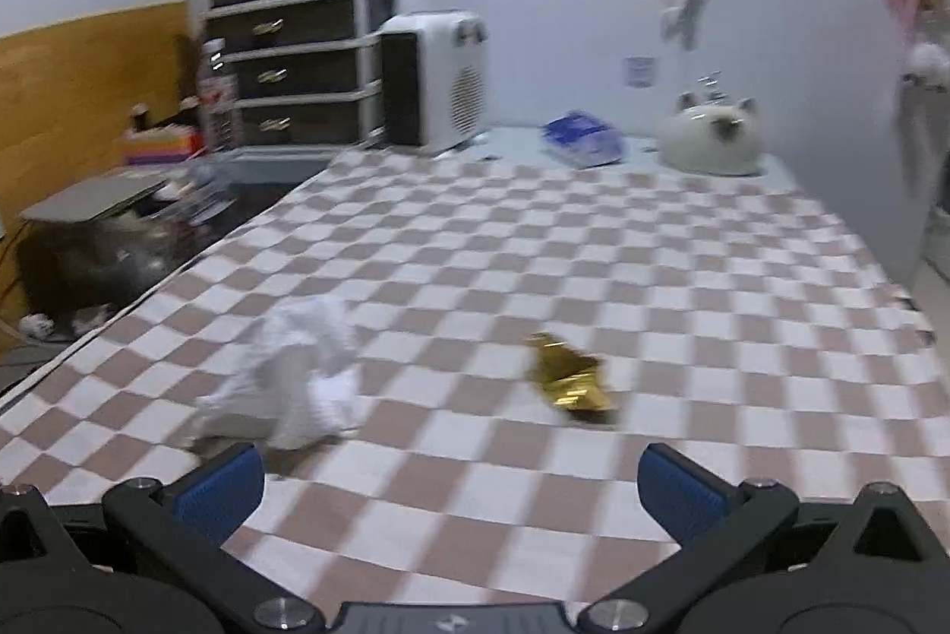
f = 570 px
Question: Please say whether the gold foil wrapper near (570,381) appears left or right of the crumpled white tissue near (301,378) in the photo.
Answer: right

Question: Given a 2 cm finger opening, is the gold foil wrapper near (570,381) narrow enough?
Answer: no

